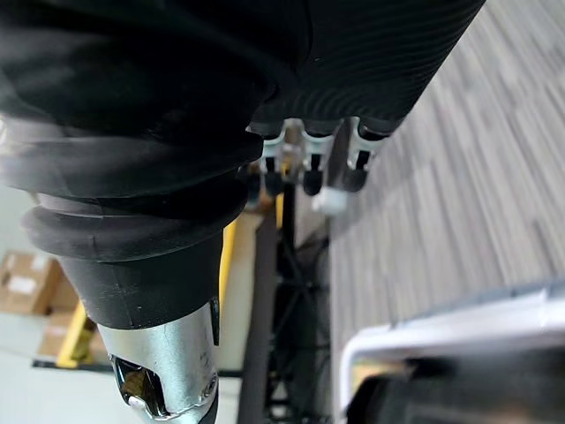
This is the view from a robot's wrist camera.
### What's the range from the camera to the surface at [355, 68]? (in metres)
Its depth is about 0.070 m.

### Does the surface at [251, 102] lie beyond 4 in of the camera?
no

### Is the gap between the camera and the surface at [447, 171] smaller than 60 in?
yes

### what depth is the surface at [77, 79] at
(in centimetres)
Estimated at 4.4 cm.

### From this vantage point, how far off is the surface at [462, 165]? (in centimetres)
Around 81.2 cm.

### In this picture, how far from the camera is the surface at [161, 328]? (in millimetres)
Around 86 mm.

